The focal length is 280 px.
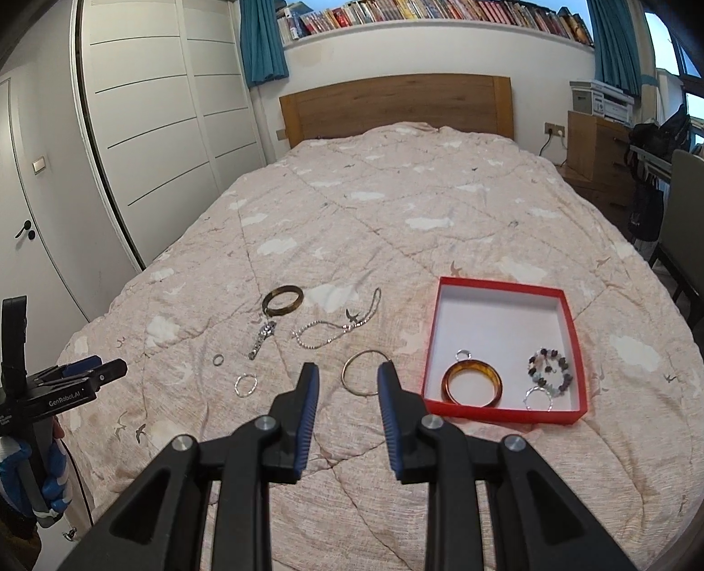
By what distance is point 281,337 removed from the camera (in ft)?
1.35

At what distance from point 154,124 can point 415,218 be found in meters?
1.31

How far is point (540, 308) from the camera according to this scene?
0.36 m

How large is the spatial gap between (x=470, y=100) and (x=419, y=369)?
5.796 feet

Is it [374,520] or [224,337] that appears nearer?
[374,520]

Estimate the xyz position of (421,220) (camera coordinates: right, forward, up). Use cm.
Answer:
(17.2, 65.9, 16.1)

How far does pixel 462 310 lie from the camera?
0.40m

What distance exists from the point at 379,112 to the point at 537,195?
1.25 meters

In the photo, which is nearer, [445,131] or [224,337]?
[224,337]

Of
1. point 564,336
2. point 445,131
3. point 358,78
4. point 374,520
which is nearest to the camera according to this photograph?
point 374,520

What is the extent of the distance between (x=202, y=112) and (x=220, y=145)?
0.26m

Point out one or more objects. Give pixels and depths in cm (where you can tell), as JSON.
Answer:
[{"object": "thin silver bangle", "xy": [363, 373]}, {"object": "amber bangle", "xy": [473, 383]}, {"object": "red tray", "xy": [574, 336], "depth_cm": 28.0}, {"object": "quilt", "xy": [397, 218], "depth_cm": 68.5}, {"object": "beaded bracelet", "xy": [550, 369]}]

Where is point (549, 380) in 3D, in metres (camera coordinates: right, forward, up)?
(0.254, 0.274, -0.118)

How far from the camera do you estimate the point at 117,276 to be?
90.8 centimetres

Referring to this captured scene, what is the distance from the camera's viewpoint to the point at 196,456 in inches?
2.33

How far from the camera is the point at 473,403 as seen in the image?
282 millimetres

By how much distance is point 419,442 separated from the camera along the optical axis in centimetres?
7.2

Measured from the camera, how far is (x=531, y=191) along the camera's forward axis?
2.501ft
